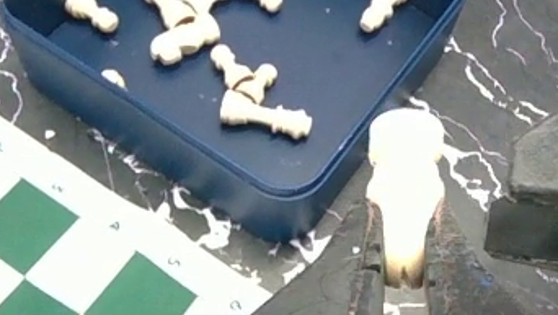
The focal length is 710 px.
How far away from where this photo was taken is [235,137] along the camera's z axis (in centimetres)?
39.5

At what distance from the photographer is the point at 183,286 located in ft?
1.17

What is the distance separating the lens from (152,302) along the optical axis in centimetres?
35.2

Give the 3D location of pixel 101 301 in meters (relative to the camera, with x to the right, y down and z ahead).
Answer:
(-0.080, 0.067, 0.351)

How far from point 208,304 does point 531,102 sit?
0.740ft

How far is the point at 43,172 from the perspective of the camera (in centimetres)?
38.1

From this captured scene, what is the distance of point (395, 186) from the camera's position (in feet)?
0.47

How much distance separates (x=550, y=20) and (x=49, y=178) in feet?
1.05

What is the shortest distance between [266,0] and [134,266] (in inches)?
6.85

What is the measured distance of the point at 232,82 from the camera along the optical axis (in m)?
0.40

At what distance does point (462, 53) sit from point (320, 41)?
90mm

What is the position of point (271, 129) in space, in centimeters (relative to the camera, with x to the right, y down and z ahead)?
(-0.2, -1.5, 39.1)

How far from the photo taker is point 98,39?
0.42 m

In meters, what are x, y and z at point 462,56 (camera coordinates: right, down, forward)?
(0.116, -0.064, 0.433)

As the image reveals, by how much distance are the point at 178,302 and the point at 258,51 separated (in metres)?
0.15

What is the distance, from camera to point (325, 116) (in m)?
0.41

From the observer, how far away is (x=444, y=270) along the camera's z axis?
0.10 meters
